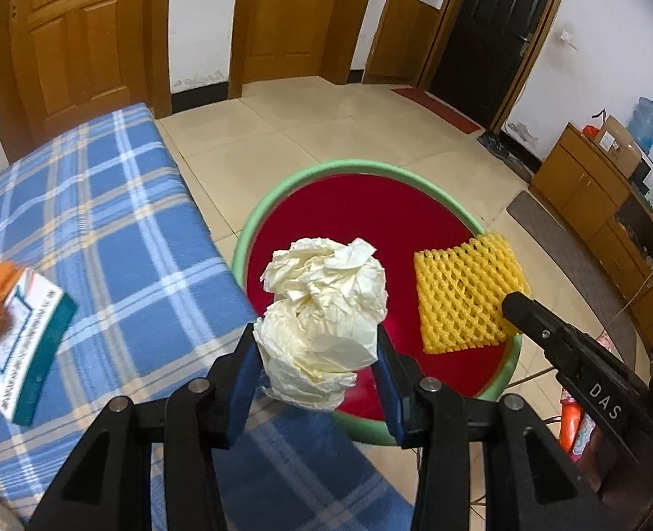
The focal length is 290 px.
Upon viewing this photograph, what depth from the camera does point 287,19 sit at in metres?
1.342

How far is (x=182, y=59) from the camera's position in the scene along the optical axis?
40.21 inches

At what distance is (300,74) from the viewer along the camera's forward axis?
71.14 inches

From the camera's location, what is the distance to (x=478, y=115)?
2.041 metres

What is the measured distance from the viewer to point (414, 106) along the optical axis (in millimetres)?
1933

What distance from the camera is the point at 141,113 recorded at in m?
0.241

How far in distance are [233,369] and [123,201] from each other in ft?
0.560

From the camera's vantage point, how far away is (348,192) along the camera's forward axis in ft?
0.915

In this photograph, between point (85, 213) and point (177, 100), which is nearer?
point (85, 213)

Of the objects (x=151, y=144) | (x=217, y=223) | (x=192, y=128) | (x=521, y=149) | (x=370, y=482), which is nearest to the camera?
(x=370, y=482)

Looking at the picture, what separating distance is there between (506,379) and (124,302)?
0.251m

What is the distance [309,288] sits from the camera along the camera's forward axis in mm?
97

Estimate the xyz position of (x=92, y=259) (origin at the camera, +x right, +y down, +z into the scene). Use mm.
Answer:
(-152, -3, 140)

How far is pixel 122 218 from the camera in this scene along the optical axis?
162 mm

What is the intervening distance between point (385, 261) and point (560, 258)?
1495 millimetres

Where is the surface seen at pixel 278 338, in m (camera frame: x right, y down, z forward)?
(-0.016, 0.024, 0.091)

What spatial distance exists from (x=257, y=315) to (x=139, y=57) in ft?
5.560

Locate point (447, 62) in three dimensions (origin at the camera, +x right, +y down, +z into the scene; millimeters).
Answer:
(1153, -1884, 1999)

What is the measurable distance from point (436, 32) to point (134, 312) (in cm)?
290.3

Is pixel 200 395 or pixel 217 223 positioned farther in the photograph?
pixel 217 223

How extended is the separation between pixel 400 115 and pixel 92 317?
2.027m

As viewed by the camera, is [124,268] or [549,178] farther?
[549,178]

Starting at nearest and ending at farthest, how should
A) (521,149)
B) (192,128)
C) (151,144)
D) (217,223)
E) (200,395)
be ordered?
(200,395)
(151,144)
(217,223)
(192,128)
(521,149)
